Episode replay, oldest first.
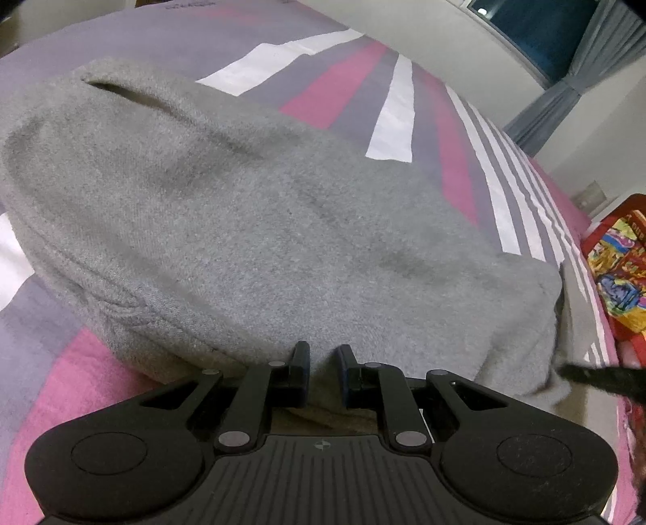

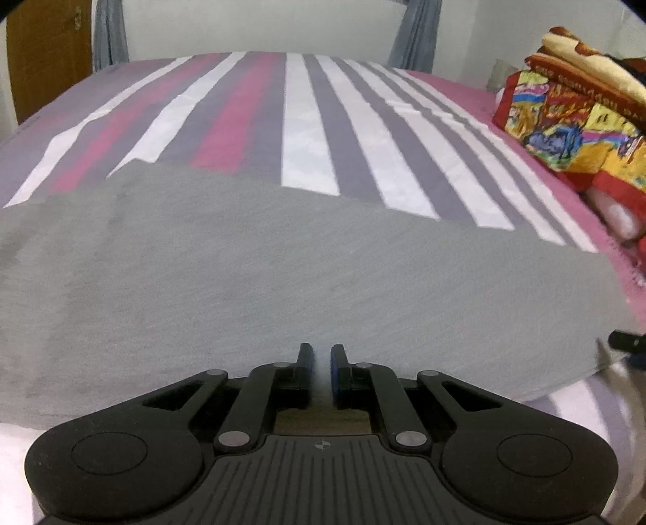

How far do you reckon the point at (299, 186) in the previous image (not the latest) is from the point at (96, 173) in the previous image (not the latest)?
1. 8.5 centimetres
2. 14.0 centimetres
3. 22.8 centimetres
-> 2
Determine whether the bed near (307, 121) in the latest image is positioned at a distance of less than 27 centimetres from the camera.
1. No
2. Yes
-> 1
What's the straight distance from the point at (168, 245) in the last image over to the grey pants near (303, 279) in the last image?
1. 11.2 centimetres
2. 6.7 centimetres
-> 1
